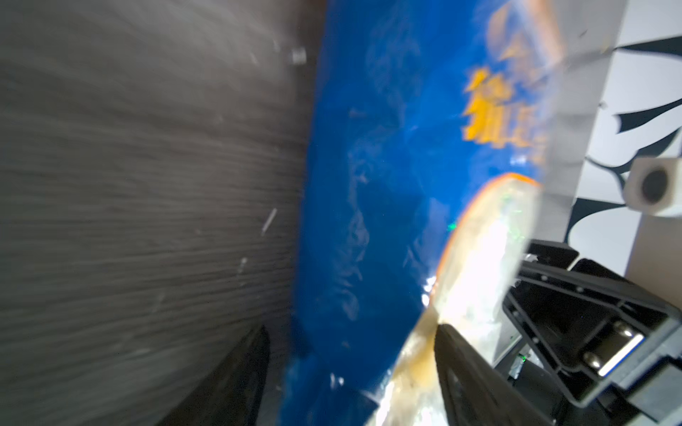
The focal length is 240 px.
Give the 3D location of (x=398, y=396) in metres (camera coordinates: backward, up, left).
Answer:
(-0.098, -0.075, -0.020)

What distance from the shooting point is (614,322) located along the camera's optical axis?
12.6 centimetres

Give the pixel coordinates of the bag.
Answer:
(368, 185)

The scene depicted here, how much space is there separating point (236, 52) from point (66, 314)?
0.081 m

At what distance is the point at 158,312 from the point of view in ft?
0.244

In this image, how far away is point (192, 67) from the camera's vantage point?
0.067 m

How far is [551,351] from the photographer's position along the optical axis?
0.450ft

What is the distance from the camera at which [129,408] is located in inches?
2.94

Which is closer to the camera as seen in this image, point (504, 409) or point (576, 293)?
point (504, 409)

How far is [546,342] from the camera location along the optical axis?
14.0 centimetres

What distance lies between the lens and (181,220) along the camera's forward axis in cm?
7.3

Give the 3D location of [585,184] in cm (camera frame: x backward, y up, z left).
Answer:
(-57.9, 4.4, -57.4)

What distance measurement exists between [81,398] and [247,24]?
0.366ft

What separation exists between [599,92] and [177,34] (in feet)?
2.388

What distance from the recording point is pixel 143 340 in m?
0.073

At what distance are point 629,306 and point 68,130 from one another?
230 millimetres

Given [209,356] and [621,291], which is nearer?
[209,356]

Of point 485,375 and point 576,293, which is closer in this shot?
point 485,375
